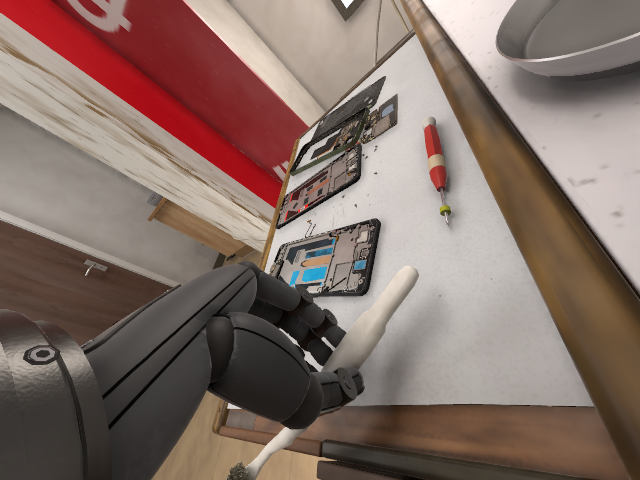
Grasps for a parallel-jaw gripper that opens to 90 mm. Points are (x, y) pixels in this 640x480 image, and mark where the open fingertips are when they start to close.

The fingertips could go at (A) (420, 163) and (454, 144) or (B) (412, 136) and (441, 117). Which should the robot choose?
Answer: A

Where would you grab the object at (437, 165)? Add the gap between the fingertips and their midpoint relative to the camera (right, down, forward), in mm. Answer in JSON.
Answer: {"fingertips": [[418, 170], [459, 149]], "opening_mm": 34, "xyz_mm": [101, -68, 211]}

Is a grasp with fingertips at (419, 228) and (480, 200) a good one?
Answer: Yes

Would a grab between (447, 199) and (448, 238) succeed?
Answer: No

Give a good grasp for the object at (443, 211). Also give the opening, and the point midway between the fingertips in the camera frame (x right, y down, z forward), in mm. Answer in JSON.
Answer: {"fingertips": [[424, 221], [474, 214]], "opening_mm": 34, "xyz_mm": [91, -16, 176]}

